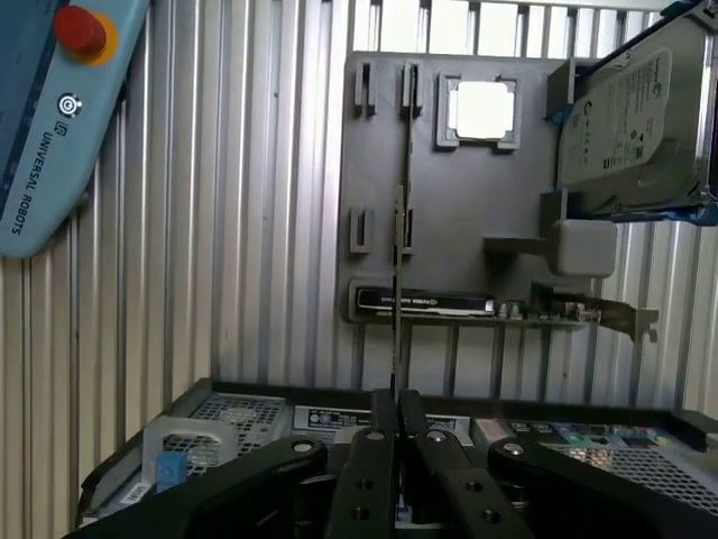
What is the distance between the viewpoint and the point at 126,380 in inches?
14.56

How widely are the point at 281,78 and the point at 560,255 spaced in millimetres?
259

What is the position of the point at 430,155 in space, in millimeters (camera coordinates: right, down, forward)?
(58, -95, 354)

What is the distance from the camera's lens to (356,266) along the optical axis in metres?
0.361

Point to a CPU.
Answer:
(482, 110)

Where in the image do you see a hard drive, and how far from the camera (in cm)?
[628,124], 26.3 cm

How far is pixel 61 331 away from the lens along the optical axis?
36.7 cm

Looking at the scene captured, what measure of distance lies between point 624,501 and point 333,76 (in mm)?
348

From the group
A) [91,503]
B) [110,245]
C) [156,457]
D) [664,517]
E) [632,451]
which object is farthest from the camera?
[110,245]

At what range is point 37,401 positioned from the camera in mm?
371

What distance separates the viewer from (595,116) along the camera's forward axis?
0.981 feet

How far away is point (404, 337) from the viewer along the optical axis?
0.371m

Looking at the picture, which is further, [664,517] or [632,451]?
[632,451]

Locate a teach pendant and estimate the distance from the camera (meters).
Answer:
(56, 124), 0.317 meters

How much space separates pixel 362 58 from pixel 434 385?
27.4 cm

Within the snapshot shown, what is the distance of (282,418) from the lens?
33.5 centimetres

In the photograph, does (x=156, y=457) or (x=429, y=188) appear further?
(x=429, y=188)

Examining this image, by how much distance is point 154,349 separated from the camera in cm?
36.8

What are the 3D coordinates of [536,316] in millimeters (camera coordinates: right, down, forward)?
(118, 27, 290)

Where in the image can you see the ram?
(401, 258)

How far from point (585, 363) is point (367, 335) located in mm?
187
